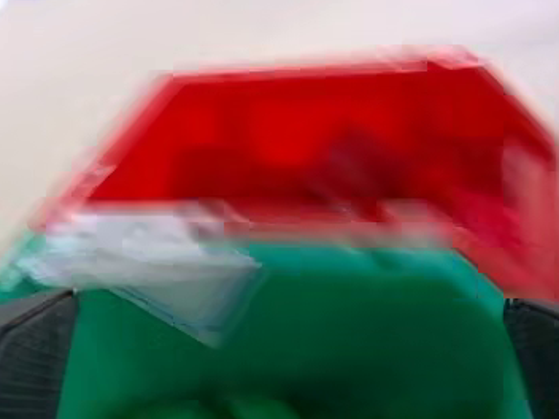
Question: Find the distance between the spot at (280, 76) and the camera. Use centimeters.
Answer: 27.7

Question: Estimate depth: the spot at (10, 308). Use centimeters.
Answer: 8.6

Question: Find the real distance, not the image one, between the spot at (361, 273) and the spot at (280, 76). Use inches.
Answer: 5.4

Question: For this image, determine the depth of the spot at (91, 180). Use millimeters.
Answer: 250

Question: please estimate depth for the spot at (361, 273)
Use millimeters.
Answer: 162

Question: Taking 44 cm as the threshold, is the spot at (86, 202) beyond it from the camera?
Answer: No.

